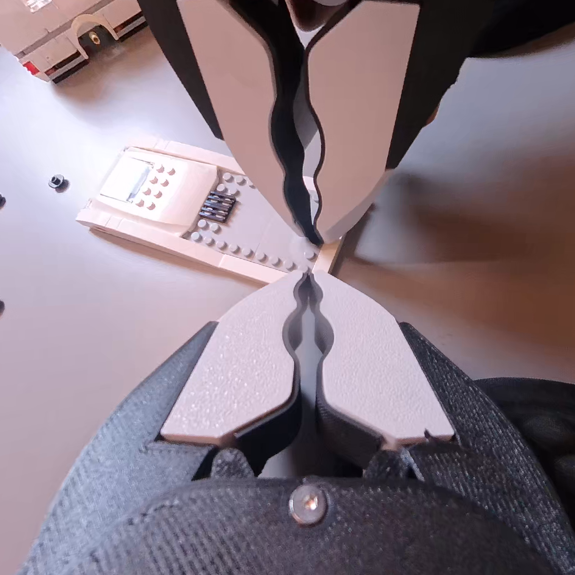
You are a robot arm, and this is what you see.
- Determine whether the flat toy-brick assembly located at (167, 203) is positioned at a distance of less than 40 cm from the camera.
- yes
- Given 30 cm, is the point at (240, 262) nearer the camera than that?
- yes
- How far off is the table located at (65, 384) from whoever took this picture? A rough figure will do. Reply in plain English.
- The table located at (65, 384) sits 17 cm from the camera.
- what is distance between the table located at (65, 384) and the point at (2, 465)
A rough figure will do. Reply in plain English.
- The Euclidean distance from the table located at (65, 384) to the point at (2, 465) measures 5 cm.
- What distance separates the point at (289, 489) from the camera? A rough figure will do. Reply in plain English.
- The point at (289, 489) lies at roughly 5 cm from the camera.
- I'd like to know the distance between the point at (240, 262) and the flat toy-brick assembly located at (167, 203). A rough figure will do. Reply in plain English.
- The segment joining the point at (240, 262) and the flat toy-brick assembly located at (167, 203) has a length of 6 cm.
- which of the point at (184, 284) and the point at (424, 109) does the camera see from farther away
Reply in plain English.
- Between the point at (184, 284) and the point at (424, 109), the greater distance from the camera belongs to the point at (184, 284).
